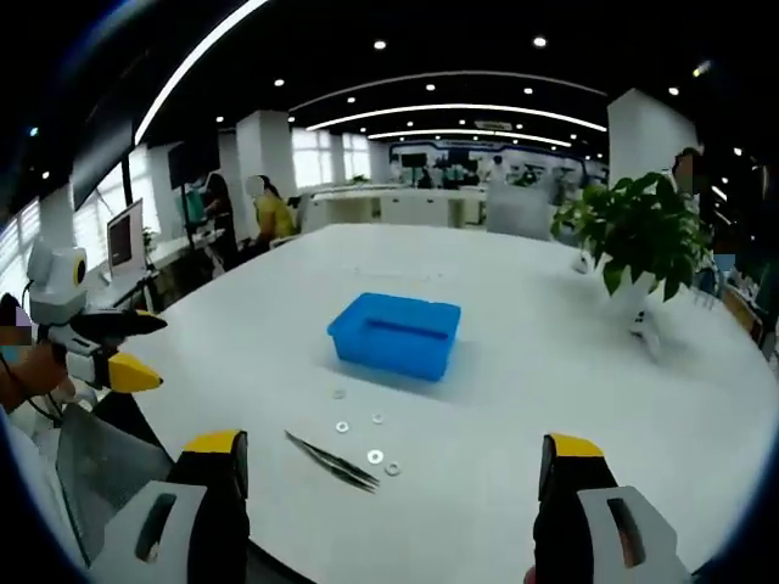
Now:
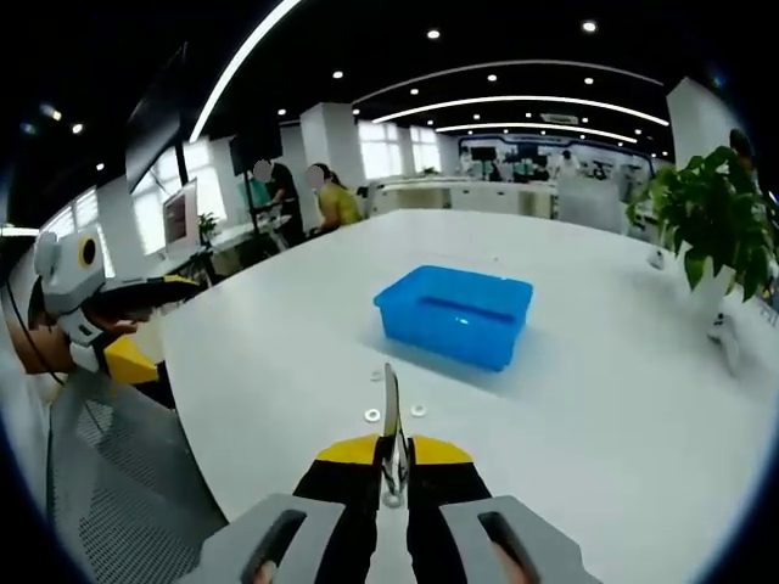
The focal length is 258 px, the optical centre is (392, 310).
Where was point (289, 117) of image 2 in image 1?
[225, 124]
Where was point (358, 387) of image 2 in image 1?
[323, 406]
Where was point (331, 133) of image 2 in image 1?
[266, 141]
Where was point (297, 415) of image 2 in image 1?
[277, 436]
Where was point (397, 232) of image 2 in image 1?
[333, 251]
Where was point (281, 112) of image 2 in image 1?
[219, 119]
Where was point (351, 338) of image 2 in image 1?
[307, 363]
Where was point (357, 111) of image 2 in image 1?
[292, 118]
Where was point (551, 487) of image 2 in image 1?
[494, 466]
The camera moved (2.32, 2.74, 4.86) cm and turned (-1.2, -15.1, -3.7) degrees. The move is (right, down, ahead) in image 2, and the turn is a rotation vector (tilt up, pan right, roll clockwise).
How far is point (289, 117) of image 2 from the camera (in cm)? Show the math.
In image 1: (225, 124)
Lens distortion: too large to triangulate
Estimated depth ≈ 334.1 cm
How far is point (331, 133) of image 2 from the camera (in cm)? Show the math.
In image 1: (266, 141)
Lens distortion: too large to triangulate
Estimated depth ≈ 328.2 cm
